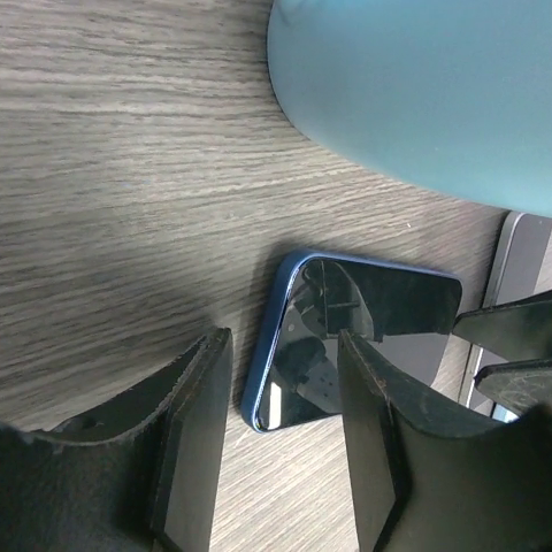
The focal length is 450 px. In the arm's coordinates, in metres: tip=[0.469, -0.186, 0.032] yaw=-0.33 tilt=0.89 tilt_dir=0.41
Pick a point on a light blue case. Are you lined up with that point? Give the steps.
Light blue case: at (510, 104)
Where the gripper would land if lowered vertically: (262, 324)
Gap right in the picture ≈ 0.001 m
Gap up in the picture ≈ 0.069 m
Picture right, in the arm's axes = (cos(yaw), sin(yaw)) = (cos(-0.33), sin(-0.33)) = (0.946, -0.324)
Picture up, in the arm's axes = (-sin(yaw), cos(yaw)) = (0.324, 0.946)
Move = gap right × picture right + gap up × picture up = 0.001 × (0.946, -0.324) + 0.069 × (0.324, 0.946) = (0.023, 0.065) m
Goal = tip + move = (0.469, -0.186) + (0.023, 0.065) = (0.492, -0.121) m
Distance to move = √(0.023² + 0.065²) = 0.069 m
Lined up (within 0.02 m)? 0.069 ≥ 0.02, so no
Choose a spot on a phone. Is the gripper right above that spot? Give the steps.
Phone: at (401, 307)
Where the gripper would land if lowered vertically: (262, 324)
Gap right in the picture ≈ 0.083 m
Gap up in the picture ≈ -0.016 m (measured in the arm's xy plane; from this camera angle, the point appears above the landing spot)
Picture right, in the arm's axes = (cos(yaw), sin(yaw)) = (cos(-0.33), sin(-0.33)) = (0.946, -0.324)
Picture up, in the arm's axes = (-sin(yaw), cos(yaw)) = (0.324, 0.946)
Move = gap right × picture right + gap up × picture up = 0.083 × (0.946, -0.324) + (-0.016) × (0.324, 0.946) = (0.073, -0.042) m
Goal = tip + move = (0.469, -0.186) + (0.073, -0.042) = (0.542, -0.228) m
Distance to move = √(0.073² + (-0.042)²) = 0.084 m
Lined up (within 0.02 m)? 0.084 ≥ 0.02, so no
